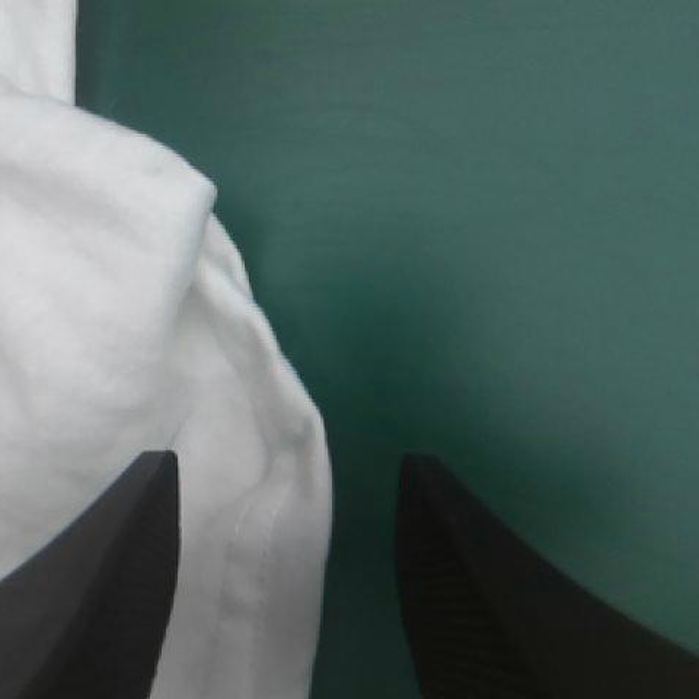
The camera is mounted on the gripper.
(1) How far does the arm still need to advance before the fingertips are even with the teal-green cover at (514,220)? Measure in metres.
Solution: 0.04
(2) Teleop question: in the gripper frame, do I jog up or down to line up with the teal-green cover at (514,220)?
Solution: up
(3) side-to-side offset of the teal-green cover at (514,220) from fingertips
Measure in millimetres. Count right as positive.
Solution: 46
